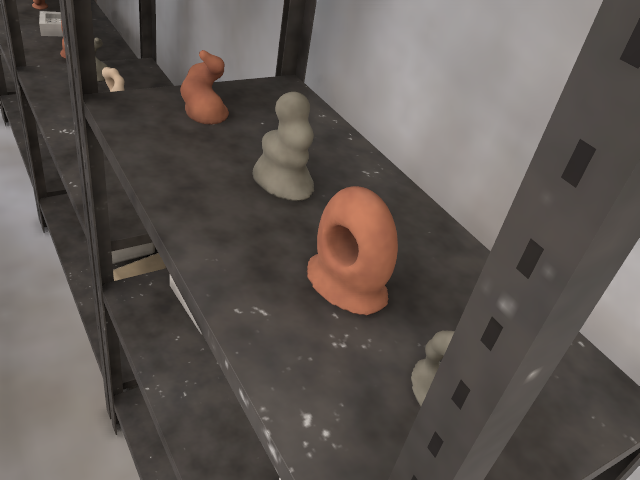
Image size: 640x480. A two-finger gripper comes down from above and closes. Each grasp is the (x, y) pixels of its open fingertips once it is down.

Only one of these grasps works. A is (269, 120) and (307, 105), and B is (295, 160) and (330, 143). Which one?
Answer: A

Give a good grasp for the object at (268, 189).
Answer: [[267, 108], [311, 123]]

